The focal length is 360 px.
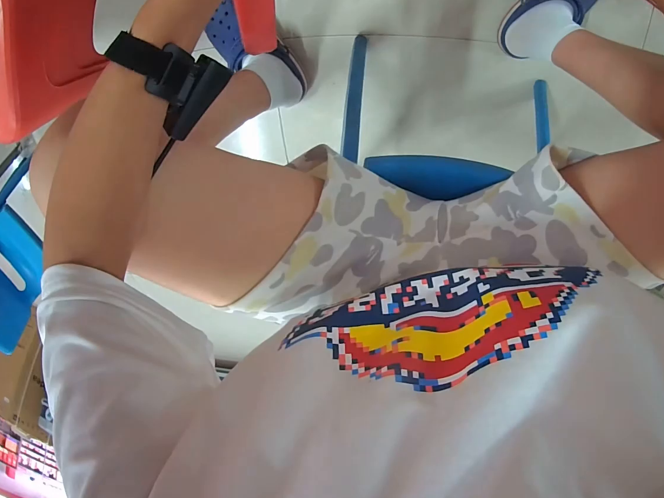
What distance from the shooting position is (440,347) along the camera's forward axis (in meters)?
0.222

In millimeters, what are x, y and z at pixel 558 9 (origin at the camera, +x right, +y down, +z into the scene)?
(359, -406, 417)

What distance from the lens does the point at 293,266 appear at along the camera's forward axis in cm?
35.6

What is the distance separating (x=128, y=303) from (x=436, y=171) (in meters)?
0.374

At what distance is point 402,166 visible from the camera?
1.459 ft

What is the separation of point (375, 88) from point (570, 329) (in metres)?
0.623

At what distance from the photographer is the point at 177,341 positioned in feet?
0.814

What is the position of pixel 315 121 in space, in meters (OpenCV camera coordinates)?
(-0.042, -0.278, 0.765)

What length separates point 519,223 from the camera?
1.119 feet

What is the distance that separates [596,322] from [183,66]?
32.1 centimetres

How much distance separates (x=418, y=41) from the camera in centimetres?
59.5

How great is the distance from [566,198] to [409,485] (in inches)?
11.99

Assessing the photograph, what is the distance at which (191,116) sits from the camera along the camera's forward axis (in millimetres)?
266

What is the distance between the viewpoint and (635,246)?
0.894ft

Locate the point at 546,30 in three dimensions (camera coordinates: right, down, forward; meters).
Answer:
(0.366, -0.395, 0.475)

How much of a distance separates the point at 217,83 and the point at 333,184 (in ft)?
0.557

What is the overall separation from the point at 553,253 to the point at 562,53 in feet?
1.105

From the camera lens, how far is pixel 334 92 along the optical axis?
69.9 centimetres
